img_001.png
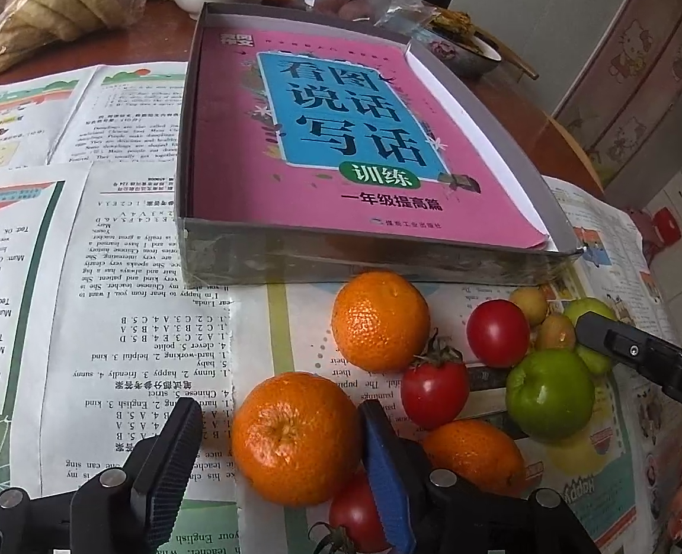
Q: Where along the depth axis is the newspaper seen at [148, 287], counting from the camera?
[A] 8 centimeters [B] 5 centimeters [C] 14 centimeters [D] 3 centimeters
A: [C] 14 centimeters
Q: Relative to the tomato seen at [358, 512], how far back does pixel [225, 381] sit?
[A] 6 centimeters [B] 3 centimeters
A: [B] 3 centimeters
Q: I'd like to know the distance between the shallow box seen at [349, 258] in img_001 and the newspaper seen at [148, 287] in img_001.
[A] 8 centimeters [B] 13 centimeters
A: [A] 8 centimeters
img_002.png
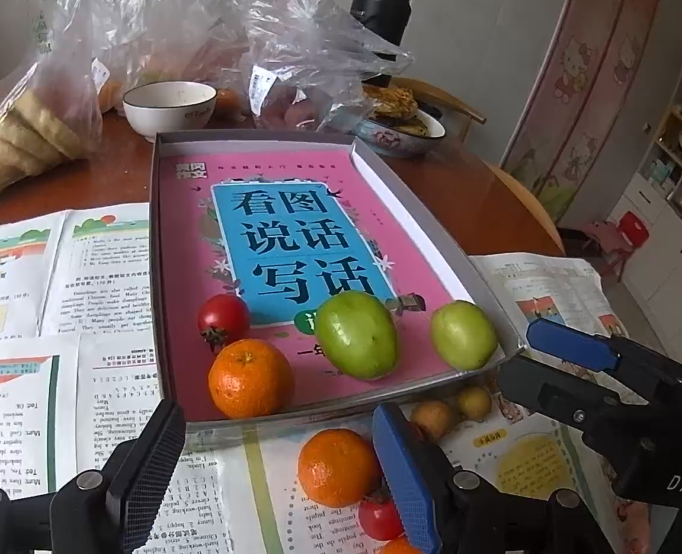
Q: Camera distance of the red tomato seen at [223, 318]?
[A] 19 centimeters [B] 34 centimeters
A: [A] 19 centimeters
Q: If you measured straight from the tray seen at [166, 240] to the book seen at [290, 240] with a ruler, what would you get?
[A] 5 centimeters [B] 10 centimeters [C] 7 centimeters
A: [B] 10 centimeters
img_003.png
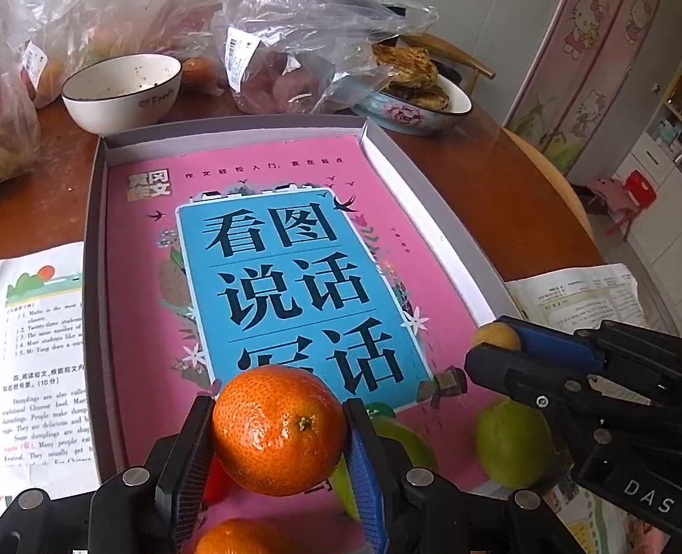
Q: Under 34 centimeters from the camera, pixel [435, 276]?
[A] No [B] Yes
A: [B] Yes
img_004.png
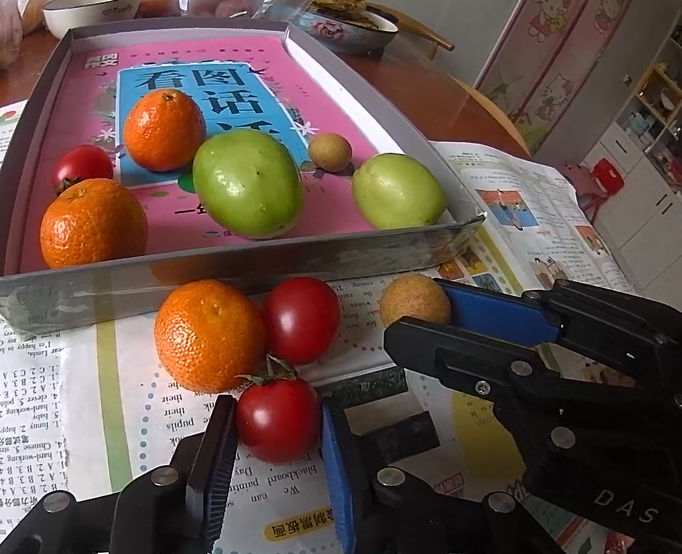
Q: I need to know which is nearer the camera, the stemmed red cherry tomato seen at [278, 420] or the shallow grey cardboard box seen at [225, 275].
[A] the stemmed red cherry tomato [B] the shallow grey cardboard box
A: [A] the stemmed red cherry tomato
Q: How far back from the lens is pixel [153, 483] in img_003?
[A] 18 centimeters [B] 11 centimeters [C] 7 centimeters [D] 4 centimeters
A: [C] 7 centimeters
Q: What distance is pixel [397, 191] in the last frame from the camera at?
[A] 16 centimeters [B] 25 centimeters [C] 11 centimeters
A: [A] 16 centimeters
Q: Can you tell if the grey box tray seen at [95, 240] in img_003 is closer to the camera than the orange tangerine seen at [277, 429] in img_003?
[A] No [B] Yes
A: [A] No
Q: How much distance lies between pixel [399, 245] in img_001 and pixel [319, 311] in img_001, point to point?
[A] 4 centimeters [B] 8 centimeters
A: [A] 4 centimeters
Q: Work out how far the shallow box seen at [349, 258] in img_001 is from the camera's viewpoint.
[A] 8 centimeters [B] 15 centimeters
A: [B] 15 centimeters
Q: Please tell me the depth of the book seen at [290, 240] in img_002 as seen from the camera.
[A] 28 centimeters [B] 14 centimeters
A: [A] 28 centimeters
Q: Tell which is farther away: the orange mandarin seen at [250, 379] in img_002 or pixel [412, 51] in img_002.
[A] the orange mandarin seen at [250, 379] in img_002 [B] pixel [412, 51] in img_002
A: [B] pixel [412, 51] in img_002
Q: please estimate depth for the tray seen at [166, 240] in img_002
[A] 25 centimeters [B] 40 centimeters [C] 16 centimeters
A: [A] 25 centimeters
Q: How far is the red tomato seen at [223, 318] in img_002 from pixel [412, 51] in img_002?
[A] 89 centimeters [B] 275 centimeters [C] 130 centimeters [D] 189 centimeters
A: [C] 130 centimeters
